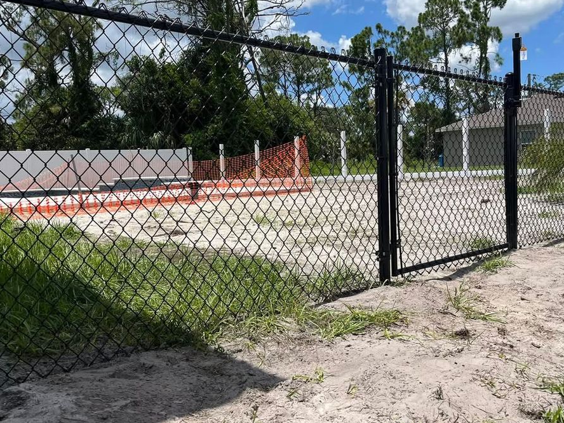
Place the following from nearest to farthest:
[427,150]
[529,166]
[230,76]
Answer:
1. [230,76]
2. [427,150]
3. [529,166]

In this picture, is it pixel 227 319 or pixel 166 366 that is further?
pixel 227 319

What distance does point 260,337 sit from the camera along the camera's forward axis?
2945 mm

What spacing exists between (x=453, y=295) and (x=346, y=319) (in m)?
0.99

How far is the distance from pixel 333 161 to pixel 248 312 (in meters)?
1.55

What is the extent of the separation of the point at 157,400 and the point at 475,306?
6.94 feet

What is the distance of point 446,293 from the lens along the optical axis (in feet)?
12.2

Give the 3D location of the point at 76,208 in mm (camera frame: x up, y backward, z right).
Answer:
(79, -11805, -4456)

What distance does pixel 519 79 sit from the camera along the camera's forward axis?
4.78 metres

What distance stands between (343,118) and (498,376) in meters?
2.12

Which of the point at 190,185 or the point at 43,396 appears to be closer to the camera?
the point at 43,396

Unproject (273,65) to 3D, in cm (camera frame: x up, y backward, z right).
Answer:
(100, -367, -6)

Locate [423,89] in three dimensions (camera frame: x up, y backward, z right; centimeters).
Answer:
(97, -430, 114)

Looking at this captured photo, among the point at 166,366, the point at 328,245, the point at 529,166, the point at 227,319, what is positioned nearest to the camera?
the point at 166,366

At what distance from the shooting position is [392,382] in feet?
7.67

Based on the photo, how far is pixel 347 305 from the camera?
10.9 ft

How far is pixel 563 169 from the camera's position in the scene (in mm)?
7312

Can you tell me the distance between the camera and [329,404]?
219 centimetres

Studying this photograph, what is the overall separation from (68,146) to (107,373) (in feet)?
9.11

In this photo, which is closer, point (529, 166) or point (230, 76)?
point (230, 76)

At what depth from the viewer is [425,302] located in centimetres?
346

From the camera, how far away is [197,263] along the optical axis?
13.0 feet

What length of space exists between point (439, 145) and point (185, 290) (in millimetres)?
3970
